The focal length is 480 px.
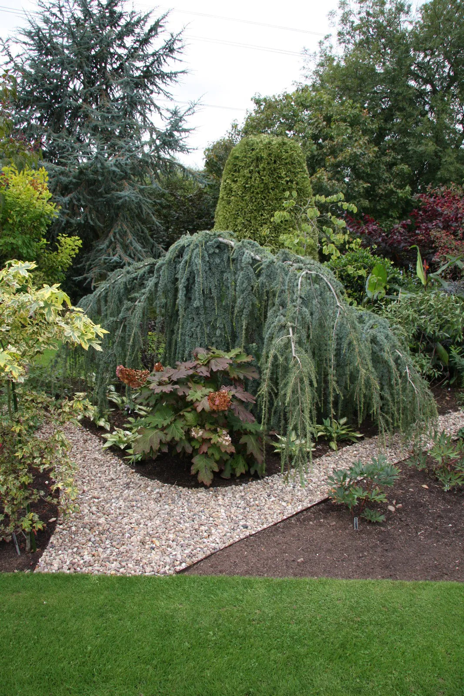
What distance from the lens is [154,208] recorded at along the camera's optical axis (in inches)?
482

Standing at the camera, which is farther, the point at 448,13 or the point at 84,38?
the point at 448,13

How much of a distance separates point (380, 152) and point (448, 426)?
1352cm

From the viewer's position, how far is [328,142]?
13625 millimetres

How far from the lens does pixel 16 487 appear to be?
9.07 ft

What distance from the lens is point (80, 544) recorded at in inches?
116

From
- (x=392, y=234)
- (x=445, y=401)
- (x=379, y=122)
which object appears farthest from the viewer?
(x=379, y=122)

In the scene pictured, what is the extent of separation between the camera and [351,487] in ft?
10.7

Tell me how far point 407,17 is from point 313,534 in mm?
20419

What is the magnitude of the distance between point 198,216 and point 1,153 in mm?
7405

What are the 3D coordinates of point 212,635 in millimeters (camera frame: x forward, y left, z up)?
(2238, 89, -1340)

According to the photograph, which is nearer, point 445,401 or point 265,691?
point 265,691

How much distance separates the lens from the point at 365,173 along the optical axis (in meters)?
14.8

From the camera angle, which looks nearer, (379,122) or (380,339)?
(380,339)

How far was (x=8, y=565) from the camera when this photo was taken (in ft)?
9.20

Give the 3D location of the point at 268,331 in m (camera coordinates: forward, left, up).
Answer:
(3.22, -0.24, 0.11)

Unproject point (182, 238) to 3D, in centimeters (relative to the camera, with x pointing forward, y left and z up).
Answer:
(387, 40, 88)

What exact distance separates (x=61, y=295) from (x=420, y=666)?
8.09 ft

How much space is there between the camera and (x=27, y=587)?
2547 mm

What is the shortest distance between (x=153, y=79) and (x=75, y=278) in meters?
5.90

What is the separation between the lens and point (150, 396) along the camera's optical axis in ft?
12.5

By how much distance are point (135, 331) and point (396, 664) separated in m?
2.84

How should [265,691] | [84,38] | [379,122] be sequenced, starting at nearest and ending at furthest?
[265,691] → [84,38] → [379,122]
